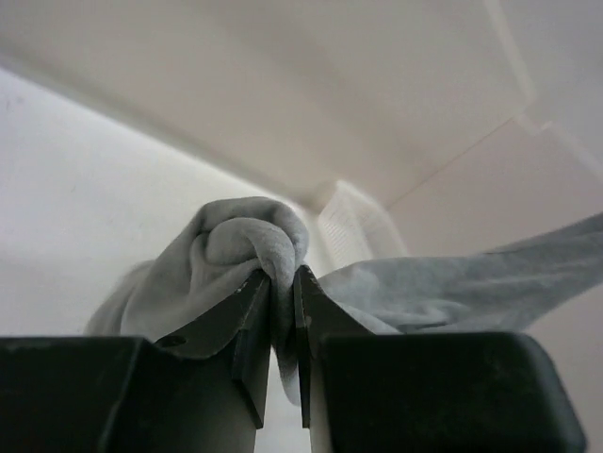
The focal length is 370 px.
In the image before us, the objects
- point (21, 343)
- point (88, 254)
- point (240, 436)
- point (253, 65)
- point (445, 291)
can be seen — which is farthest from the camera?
point (253, 65)

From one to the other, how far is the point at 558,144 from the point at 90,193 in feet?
2.997

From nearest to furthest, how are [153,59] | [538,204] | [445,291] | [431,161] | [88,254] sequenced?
[445,291]
[88,254]
[153,59]
[538,204]
[431,161]

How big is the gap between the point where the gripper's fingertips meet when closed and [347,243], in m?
0.685

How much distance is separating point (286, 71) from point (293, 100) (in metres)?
0.061

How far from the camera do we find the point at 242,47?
57.8 centimetres

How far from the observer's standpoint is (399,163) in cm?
90.9

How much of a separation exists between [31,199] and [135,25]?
0.932 feet

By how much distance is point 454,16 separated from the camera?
0.623 m

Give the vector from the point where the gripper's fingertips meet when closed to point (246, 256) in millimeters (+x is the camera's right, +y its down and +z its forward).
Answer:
(-14, -7, -6)

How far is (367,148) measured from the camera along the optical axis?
838 millimetres

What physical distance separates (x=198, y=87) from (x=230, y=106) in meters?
0.067

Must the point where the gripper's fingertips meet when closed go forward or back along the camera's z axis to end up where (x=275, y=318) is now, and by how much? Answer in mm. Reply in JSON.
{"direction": "back", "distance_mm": 26}

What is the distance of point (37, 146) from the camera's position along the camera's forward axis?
458 millimetres

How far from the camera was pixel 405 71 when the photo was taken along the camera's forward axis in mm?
691

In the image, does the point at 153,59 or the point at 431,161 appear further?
the point at 431,161

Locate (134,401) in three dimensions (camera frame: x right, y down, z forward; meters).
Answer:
(-0.015, 0.016, 0.033)

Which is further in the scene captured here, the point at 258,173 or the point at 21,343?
the point at 258,173

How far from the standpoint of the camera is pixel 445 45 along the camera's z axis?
2.184 ft

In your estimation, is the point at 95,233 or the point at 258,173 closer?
the point at 95,233

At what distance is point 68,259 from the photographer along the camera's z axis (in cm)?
40.4

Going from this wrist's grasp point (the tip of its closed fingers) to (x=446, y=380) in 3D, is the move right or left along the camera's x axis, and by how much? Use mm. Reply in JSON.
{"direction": "right", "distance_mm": 18}

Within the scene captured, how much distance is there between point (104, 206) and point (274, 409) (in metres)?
0.354

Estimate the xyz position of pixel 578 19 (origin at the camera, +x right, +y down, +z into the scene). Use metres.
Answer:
(0.527, -0.394, 0.678)

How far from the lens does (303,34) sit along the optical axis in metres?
0.585

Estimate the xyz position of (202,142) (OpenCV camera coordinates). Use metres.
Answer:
(-0.178, -0.172, 0.706)

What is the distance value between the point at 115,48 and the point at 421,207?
78.1cm
